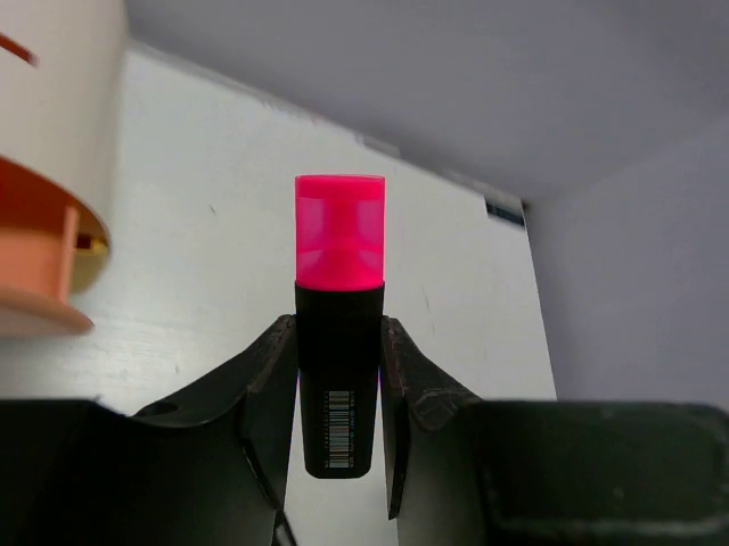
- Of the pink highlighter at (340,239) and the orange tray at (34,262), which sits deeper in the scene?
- the orange tray
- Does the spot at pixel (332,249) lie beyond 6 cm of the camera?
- yes
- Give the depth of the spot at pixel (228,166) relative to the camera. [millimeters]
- 525 mm
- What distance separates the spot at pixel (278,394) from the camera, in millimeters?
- 101 mm
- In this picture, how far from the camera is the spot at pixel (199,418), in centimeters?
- 6.7 cm
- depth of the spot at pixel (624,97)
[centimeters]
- 62.8 cm
